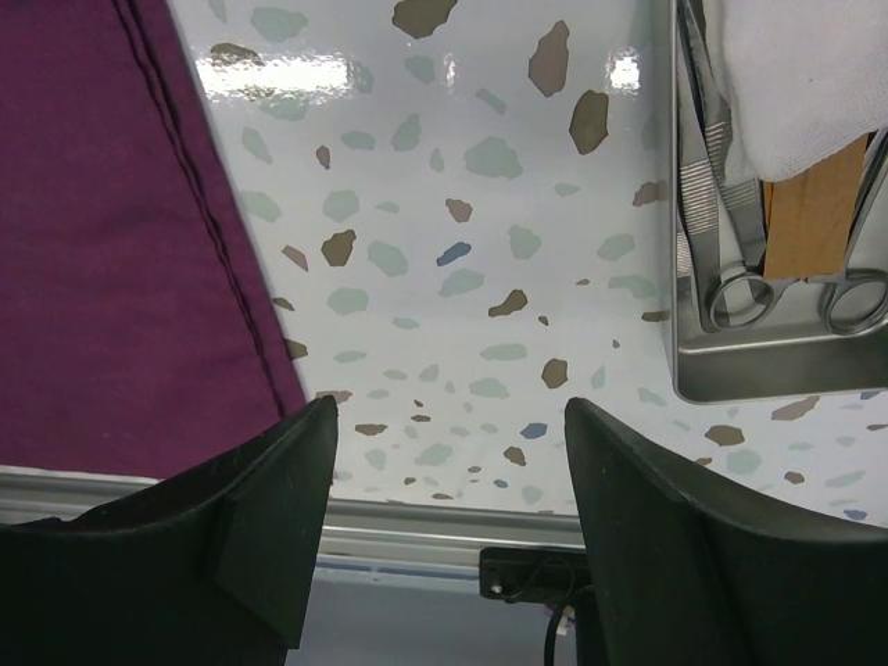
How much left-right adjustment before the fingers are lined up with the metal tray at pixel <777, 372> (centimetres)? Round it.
right: 13
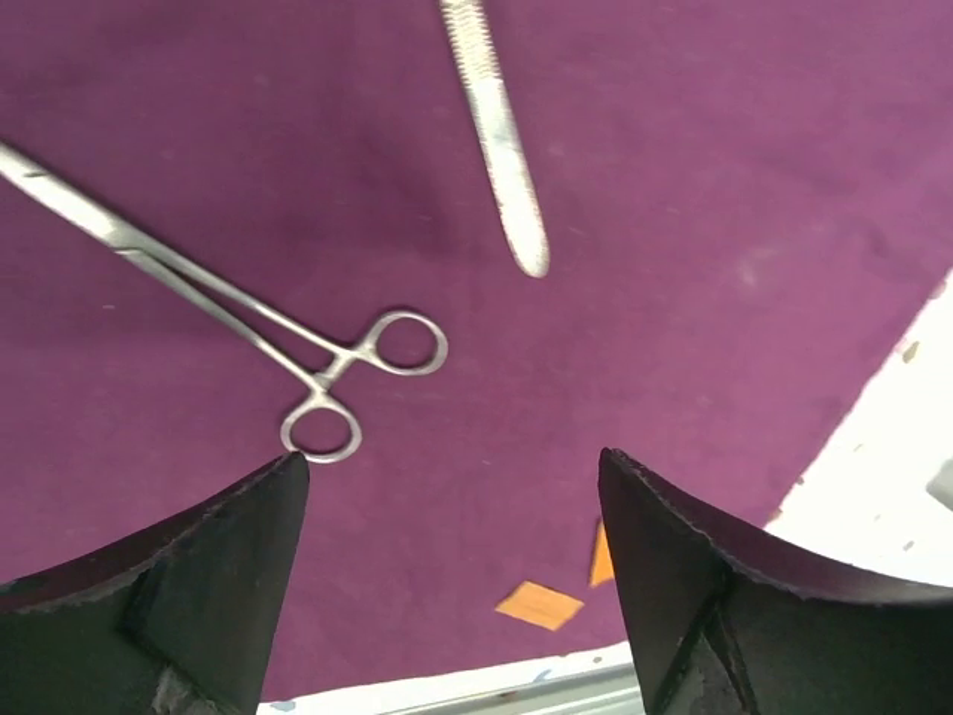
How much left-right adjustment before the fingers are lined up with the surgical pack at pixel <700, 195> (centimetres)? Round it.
right: 9
